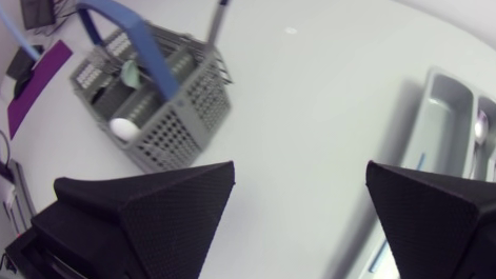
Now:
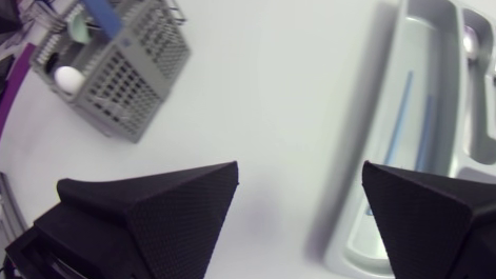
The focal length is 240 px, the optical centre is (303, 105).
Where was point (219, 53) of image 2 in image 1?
[258, 114]
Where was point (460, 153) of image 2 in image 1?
hidden
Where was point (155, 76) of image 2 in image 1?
[199, 129]
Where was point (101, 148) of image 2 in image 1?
hidden
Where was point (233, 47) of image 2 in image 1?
[271, 111]
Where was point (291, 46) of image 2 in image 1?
[323, 119]
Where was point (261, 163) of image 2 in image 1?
[287, 221]
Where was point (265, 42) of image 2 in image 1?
[301, 111]
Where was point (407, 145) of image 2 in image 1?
hidden
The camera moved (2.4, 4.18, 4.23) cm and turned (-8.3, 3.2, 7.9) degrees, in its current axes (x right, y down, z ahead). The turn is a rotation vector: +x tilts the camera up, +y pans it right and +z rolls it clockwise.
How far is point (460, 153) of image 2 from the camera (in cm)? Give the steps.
Same point in image 1: hidden, so can't triangulate
Depth: about 18.5 cm
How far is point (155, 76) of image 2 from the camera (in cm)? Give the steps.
Same point in image 1: (199, 129)
Lens distortion: too large to triangulate
Depth: about 22.6 cm
